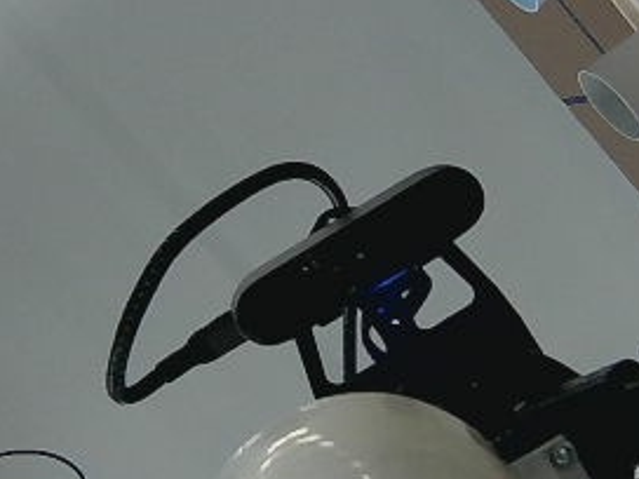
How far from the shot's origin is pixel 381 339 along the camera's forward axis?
353 mm

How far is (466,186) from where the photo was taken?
33.8cm

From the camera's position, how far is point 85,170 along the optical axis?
95.46 inches

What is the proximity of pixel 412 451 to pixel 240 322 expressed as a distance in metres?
0.163

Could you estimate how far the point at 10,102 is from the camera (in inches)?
94.40

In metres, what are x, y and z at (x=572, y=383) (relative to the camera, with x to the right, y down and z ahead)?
(0.069, 0.039, 0.296)

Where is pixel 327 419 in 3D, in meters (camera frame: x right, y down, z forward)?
(0.001, 0.032, 0.195)

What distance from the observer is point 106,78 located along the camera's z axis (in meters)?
2.417

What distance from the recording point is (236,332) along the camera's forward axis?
0.344m

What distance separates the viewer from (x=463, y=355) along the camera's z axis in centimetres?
31.5

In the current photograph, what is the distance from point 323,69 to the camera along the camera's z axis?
247.3cm

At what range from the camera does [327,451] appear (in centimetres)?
17.8

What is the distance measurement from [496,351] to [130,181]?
218.0 centimetres

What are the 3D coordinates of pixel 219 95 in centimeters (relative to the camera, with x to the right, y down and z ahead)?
(-22.2, -32.2, 244.9)
